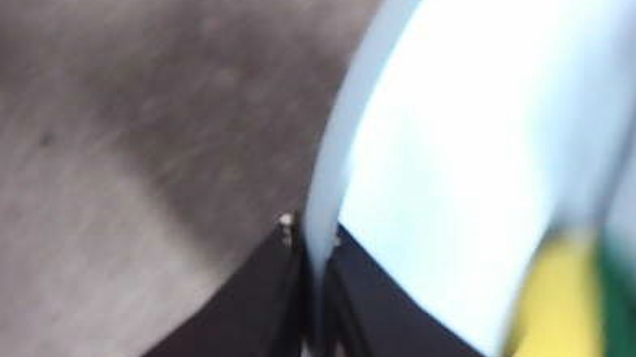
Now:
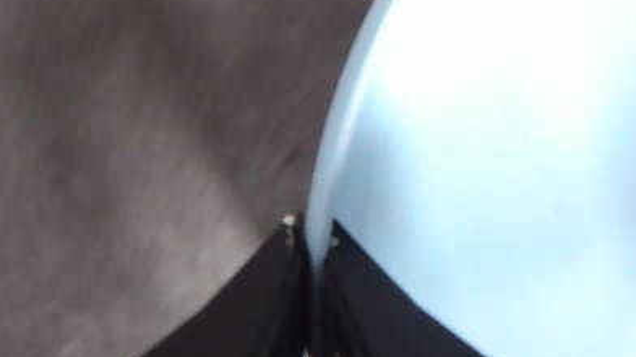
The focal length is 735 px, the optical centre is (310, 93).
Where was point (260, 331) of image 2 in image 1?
on the gripper
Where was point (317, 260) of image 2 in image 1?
on the gripper
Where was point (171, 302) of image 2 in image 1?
out of view
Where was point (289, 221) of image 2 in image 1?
on the gripper
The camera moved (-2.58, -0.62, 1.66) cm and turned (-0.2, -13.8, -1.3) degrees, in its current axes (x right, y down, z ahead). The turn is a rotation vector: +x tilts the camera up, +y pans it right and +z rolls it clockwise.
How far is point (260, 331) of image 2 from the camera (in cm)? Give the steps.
Match in image 1: it moves with the camera, so can't triangulate
Depth by eye ~ 8.9 cm
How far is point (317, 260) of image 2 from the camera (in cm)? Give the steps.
Match in image 1: it moves with the camera, so can't triangulate
Depth by eye ~ 11.3 cm
